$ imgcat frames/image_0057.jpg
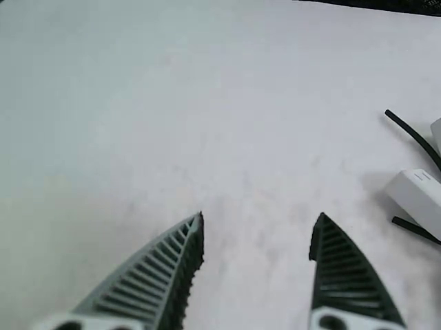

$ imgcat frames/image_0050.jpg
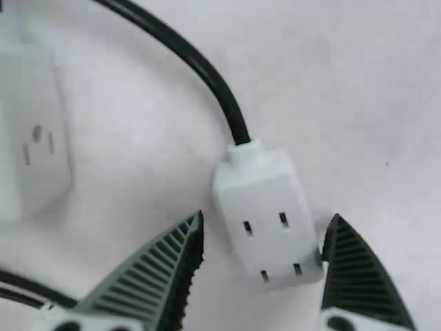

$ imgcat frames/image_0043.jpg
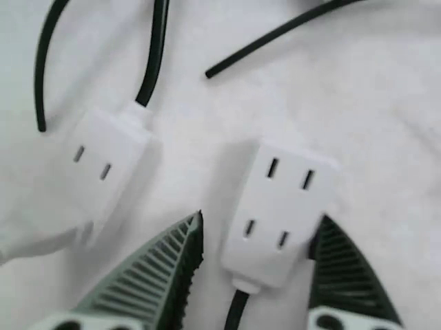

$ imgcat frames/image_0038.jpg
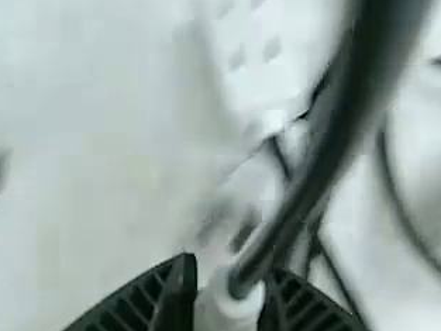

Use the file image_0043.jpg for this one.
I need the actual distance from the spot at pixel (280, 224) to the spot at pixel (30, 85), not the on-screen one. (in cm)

Around 13.2 centimetres

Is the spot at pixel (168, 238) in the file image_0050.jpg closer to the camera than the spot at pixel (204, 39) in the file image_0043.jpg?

Yes

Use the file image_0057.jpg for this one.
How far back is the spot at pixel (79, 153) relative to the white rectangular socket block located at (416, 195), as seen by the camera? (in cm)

Around 7.0 centimetres

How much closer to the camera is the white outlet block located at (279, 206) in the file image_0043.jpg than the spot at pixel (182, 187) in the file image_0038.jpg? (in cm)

11.0 centimetres

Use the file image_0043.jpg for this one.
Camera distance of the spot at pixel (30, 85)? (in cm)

Around 14.8 centimetres

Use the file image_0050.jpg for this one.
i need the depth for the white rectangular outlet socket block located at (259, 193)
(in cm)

Around 10.9 centimetres

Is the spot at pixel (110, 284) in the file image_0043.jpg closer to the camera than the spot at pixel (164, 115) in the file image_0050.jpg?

Yes

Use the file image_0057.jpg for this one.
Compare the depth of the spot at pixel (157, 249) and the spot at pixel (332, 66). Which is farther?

The spot at pixel (332, 66)

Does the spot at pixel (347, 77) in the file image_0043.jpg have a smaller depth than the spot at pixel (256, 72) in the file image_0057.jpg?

Yes

